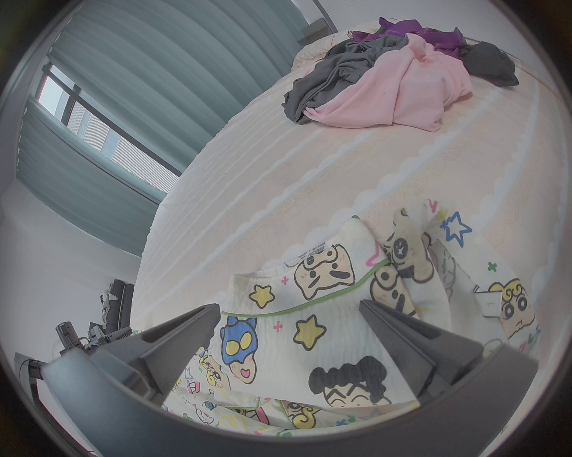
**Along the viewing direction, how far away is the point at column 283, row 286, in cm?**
The point at column 283, row 286 sits about 13.3 centimetres away.

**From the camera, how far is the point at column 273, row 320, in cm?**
I'd estimate 10.9 centimetres.

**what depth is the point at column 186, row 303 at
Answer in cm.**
Depth: 22.5 centimetres.

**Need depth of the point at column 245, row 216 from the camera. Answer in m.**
Somewhere near 0.223 metres.

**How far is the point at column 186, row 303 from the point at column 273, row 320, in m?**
It comes to 0.210 metres.

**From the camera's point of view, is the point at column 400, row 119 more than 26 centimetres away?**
Nope.

